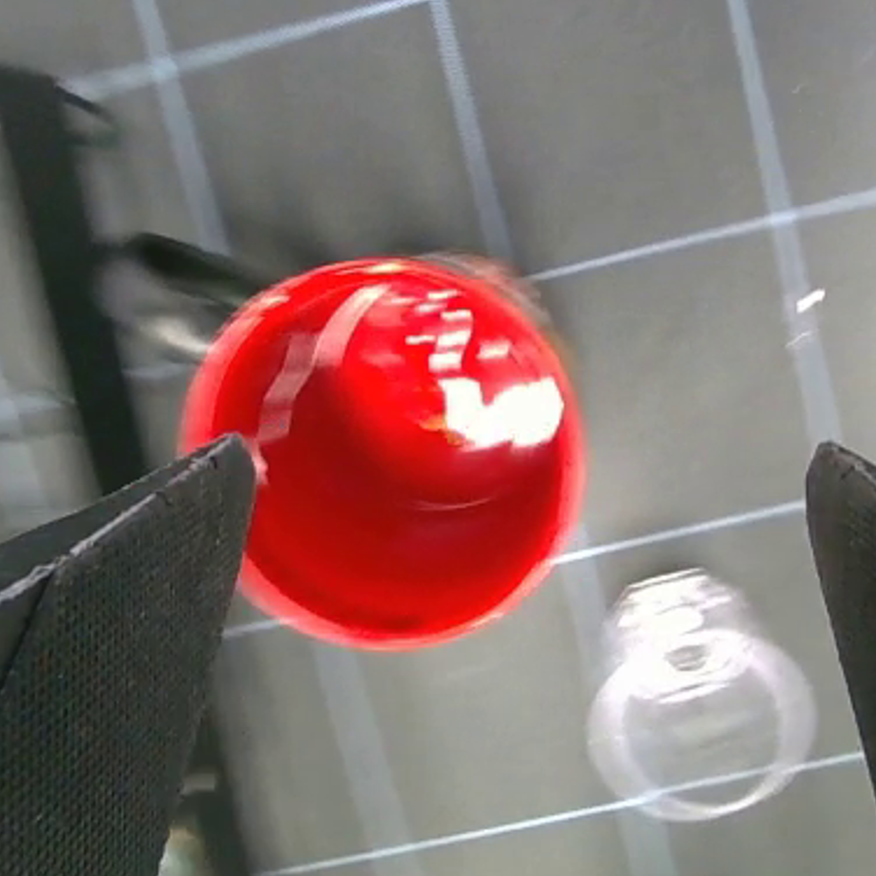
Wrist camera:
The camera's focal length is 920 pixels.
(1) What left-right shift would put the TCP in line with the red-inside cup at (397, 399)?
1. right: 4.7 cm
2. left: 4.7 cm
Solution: 2. left: 4.7 cm
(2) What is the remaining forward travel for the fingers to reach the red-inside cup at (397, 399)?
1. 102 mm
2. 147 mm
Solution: 1. 102 mm
